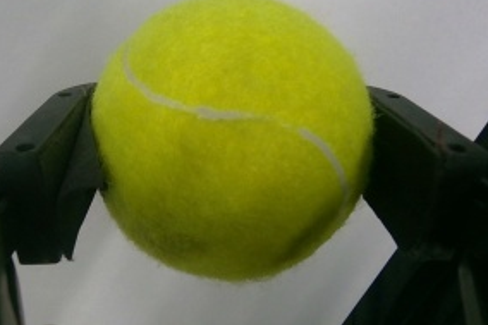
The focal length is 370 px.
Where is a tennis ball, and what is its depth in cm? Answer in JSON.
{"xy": [232, 114], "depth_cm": 6.4}
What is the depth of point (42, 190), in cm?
7.1
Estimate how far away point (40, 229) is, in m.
0.07
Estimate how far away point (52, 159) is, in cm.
7.4
